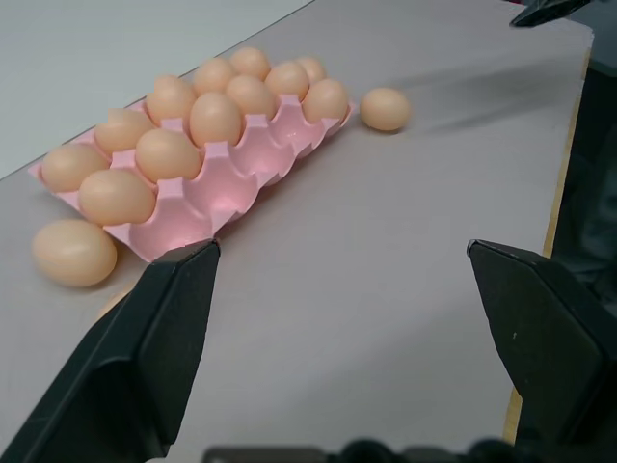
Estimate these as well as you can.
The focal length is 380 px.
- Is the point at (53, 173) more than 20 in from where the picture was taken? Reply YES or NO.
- NO
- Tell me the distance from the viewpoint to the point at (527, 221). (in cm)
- 30.7 cm
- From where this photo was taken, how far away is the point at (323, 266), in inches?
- 10.3 in
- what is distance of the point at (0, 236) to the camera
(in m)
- 0.254 m
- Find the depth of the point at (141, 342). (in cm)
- 6.0 cm
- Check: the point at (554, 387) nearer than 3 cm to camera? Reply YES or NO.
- NO
